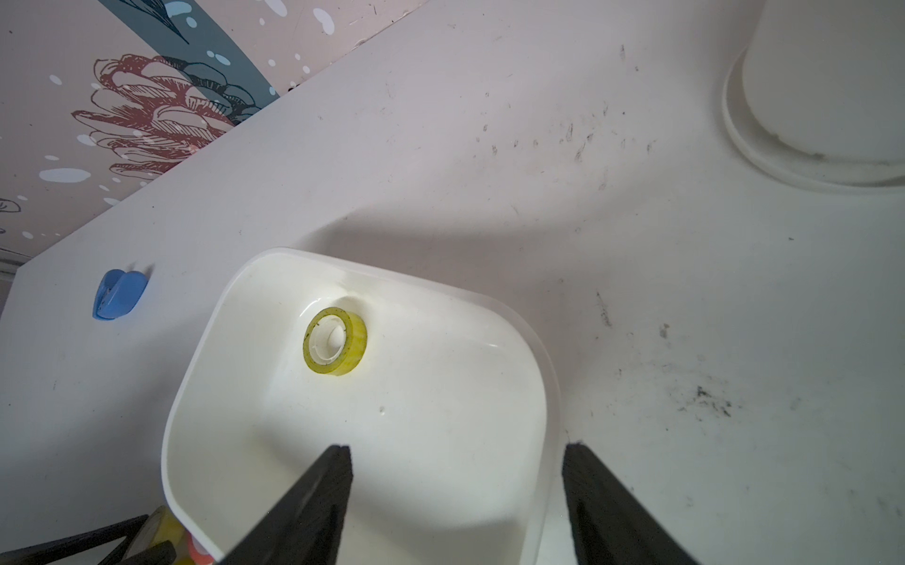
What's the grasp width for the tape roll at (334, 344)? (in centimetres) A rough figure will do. 5 cm
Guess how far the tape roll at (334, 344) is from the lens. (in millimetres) 262 mm
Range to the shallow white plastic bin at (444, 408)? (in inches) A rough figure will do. 8 in
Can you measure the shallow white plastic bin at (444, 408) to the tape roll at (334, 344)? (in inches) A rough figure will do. 4 in
